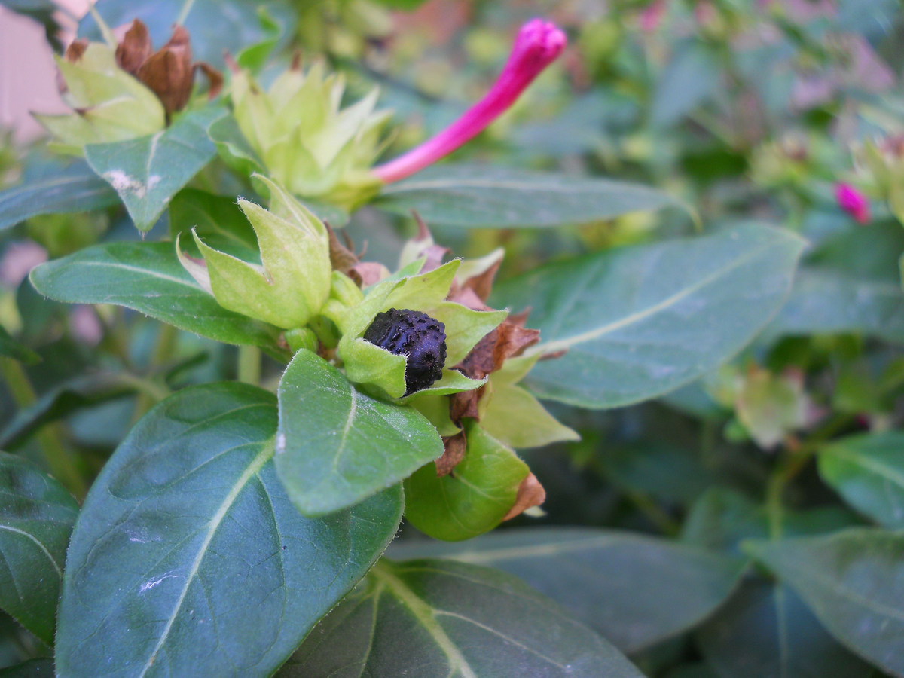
Operator: What depth would a depth sensor at the camera report for the green leaf at 606,577? Answer in centimetres. A rough figure will do. Write numbers in words.
Robot: eleven centimetres
